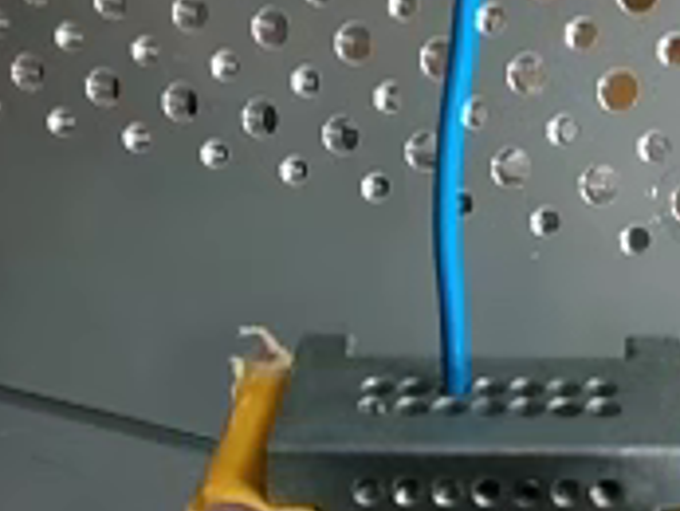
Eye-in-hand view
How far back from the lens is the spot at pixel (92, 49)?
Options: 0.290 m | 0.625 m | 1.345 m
0.290 m

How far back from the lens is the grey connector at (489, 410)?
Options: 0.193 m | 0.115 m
0.115 m

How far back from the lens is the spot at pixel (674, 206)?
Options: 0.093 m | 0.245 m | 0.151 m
0.245 m

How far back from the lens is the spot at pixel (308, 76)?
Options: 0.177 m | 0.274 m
0.274 m

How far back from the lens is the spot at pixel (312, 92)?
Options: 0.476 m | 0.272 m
0.272 m

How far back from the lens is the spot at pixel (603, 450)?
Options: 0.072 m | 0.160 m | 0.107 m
0.107 m

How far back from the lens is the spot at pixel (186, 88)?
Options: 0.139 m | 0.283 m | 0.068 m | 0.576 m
0.283 m

